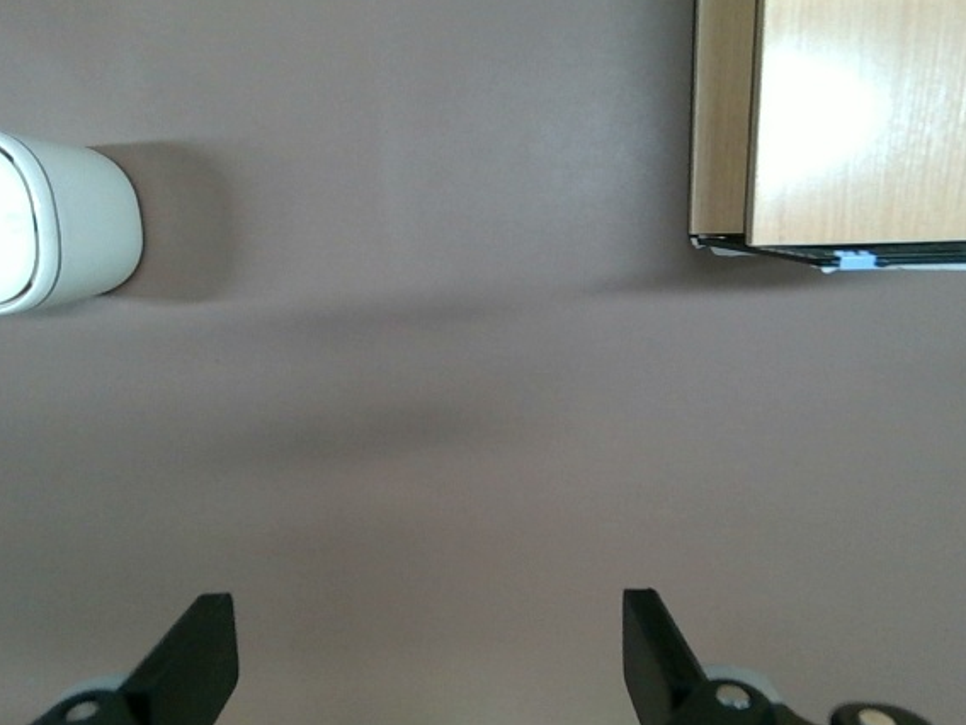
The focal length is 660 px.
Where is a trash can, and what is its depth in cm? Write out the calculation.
Location: (33, 222)
Edge pixels: (34, 140), (34, 307)
Apparent size = 307 − 140 = 167 px
Physical size ≈ 11.7 cm
Distance from the camera = focal length × physical size / apparent size = 660 × 11.7 / 167 = 46.2 cm
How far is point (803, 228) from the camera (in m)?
0.39
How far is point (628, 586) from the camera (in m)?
0.62
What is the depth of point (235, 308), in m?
0.59
